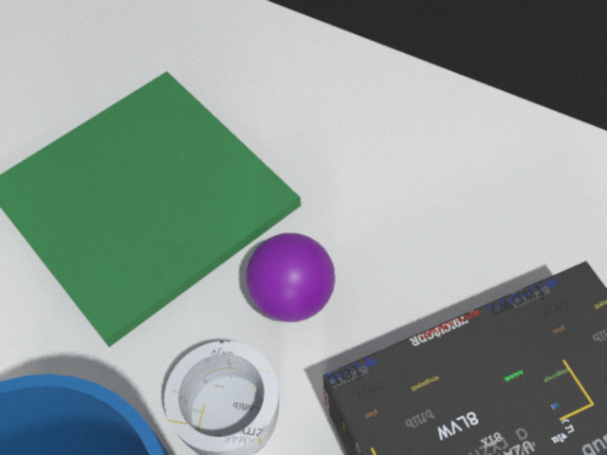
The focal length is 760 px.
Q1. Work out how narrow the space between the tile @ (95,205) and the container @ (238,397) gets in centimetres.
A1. 3.1

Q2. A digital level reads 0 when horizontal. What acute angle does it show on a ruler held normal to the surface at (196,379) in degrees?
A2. 5

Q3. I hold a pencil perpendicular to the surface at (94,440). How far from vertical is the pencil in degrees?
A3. 90

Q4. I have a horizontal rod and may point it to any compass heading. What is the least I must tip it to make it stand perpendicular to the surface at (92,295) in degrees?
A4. 90

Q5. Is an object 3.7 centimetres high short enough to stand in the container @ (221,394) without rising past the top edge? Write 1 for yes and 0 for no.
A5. 0

